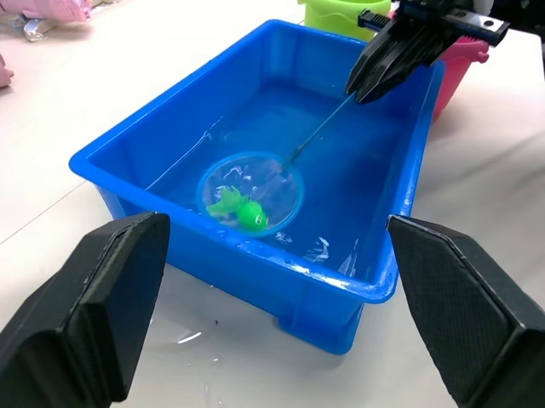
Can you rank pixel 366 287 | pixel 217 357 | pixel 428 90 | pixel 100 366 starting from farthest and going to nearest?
pixel 428 90, pixel 217 357, pixel 366 287, pixel 100 366

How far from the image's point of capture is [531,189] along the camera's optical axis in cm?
33.5

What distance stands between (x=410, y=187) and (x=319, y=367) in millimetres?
122

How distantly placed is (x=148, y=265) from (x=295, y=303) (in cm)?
12.5

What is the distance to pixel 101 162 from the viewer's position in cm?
21.1

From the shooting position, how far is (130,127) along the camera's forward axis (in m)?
0.223

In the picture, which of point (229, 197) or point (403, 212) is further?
point (229, 197)

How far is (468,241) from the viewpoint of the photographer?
0.070 m

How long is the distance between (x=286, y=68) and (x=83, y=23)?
0.401 metres

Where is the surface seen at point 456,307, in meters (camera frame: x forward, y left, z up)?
(0.066, -0.037, -0.021)

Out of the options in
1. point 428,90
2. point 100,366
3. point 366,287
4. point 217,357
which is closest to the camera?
point 100,366

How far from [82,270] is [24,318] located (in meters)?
0.011

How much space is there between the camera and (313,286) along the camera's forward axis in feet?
0.536

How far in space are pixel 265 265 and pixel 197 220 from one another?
0.041 metres

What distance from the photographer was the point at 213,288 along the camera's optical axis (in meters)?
0.231

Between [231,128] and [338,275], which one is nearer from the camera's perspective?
[338,275]

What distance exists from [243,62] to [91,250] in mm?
296

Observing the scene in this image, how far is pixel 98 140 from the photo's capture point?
0.210m

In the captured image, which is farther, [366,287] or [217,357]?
[217,357]

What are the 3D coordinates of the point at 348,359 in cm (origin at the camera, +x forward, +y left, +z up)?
(20.6, -4.9, -9.8)

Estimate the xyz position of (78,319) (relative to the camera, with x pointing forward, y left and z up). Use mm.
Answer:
(54, 31, -19)

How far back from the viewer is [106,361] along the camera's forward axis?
60 mm

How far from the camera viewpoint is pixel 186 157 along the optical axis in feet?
0.930
